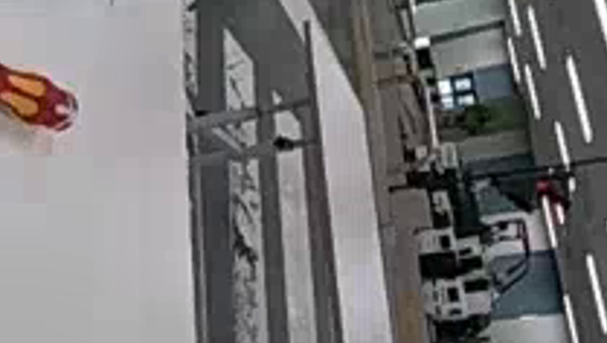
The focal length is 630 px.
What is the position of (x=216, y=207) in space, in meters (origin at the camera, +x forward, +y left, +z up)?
(2.654, 0.375, -0.154)

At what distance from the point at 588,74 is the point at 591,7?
91.3cm

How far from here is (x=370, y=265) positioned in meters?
1.555

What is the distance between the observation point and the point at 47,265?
0.403 m

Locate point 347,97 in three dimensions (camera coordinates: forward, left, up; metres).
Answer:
(1.688, -0.110, 0.196)

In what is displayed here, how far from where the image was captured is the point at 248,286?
284.0cm

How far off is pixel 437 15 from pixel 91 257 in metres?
12.405

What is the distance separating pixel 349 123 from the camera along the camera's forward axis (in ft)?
5.421

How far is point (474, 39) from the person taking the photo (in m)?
12.331

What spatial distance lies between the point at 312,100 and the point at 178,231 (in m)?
0.805

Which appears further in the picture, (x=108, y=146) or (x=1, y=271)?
(x=108, y=146)

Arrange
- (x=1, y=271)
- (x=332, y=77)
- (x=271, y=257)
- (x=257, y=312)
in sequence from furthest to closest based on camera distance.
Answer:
(x=271, y=257), (x=257, y=312), (x=332, y=77), (x=1, y=271)

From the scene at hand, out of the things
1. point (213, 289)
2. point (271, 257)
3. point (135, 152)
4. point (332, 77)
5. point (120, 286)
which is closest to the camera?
point (120, 286)

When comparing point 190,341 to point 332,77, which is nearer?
point 190,341

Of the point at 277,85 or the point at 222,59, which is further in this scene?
the point at 277,85

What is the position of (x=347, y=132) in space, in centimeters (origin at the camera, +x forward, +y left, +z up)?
(160.0, -10.4, 9.8)

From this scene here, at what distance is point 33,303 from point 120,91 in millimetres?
216

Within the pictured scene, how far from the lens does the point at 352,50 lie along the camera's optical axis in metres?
7.497

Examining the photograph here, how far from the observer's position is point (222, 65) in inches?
119.38

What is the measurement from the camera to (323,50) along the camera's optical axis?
152.6cm

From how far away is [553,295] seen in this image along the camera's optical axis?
1314.1 cm

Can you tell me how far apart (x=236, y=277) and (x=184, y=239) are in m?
2.170

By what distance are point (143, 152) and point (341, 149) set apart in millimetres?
949
